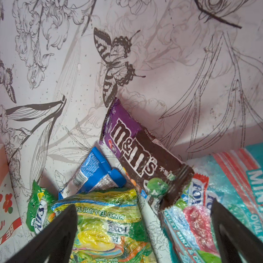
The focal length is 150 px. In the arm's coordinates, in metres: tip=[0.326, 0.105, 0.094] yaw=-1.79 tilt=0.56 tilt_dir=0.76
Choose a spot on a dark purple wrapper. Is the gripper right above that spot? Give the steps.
Dark purple wrapper: at (137, 145)
Going straight down, the gripper lands at: (160, 186)
Offset right in the image ≈ -0.027 m
Offset up in the image ≈ 0.026 m
Image right, in the arm's axes = (cos(yaw), sin(yaw)) = (cos(-1.79), sin(-1.79)) = (-0.217, -0.976)
Image up, in the arm's axes = (-sin(yaw), cos(yaw)) = (0.976, -0.217)
Move = offset right · image right + offset up · image up = -0.027 · (-0.217, -0.976) + 0.026 · (0.976, -0.217) = (0.031, 0.021) m
New position = tip + move = (0.326, 0.105) + (0.031, 0.021) = (0.357, 0.126) m
Length of the move = √(0.031² + 0.021²) = 0.037 m
Lined up (within 0.02 m)? 0.037 ≥ 0.02, so no
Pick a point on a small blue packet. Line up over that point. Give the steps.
Small blue packet: at (94, 173)
Going straight down, the gripper lands at: (160, 186)
Offset right in the image ≈ -0.109 m
Offset up in the image ≈ -0.027 m (measured in the arm's xy plane; from this camera angle, the point appears above the landing spot)
Image right, in the arm's axes = (cos(yaw), sin(yaw)) = (cos(-1.79), sin(-1.79)) = (-0.217, -0.976)
Image up, in the arm's axes = (-sin(yaw), cos(yaw)) = (0.976, -0.217)
Move = offset right · image right + offset up · image up = -0.109 · (-0.217, -0.976) + (-0.027) · (0.976, -0.217) = (-0.003, 0.112) m
New position = tip + move = (0.326, 0.105) + (-0.003, 0.112) = (0.323, 0.217) m
Length of the move = √((-0.003)² + 0.112²) = 0.112 m
Lined up to begin with (within 0.02 m)? 0.112 ≥ 0.02, so no
